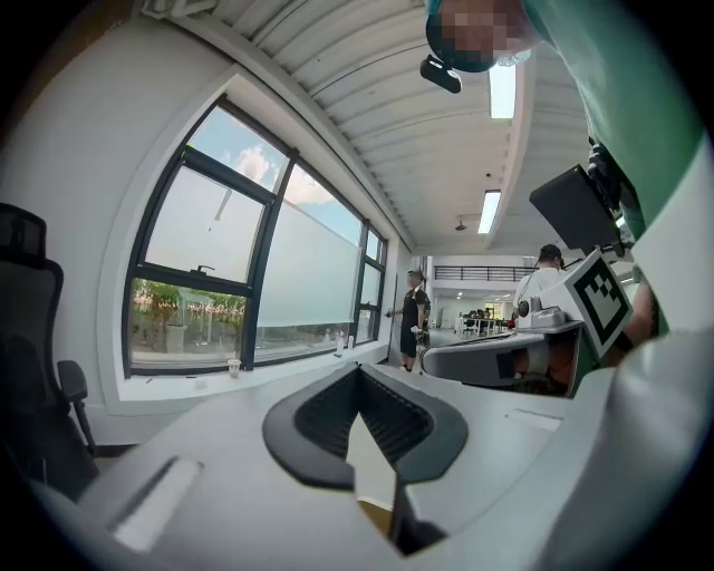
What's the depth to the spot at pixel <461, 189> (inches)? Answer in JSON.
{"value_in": 80.1}
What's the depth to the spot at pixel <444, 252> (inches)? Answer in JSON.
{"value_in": 153.0}
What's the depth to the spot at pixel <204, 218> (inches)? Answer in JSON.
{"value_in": 36.4}
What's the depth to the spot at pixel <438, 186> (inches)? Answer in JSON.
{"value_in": 83.6}
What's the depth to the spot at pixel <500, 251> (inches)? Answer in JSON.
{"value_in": 122.8}
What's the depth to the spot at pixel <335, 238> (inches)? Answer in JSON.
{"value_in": 88.2}
